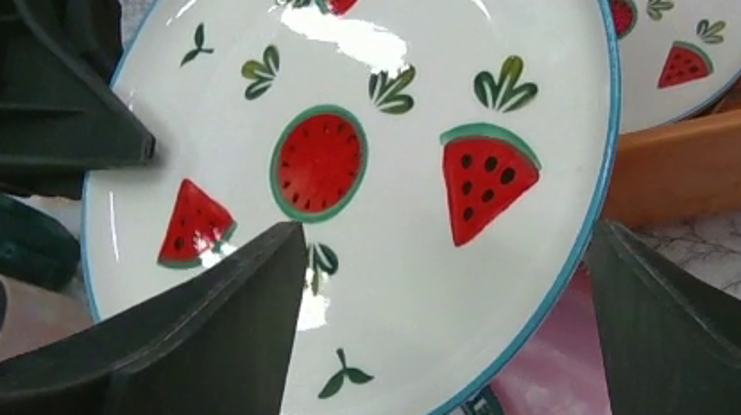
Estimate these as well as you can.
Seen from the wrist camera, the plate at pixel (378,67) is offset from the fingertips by 1.0 in left.
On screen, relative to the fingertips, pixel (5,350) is lower.
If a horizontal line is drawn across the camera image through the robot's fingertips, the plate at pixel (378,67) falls above it.
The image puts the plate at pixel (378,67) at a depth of 9.4 in.
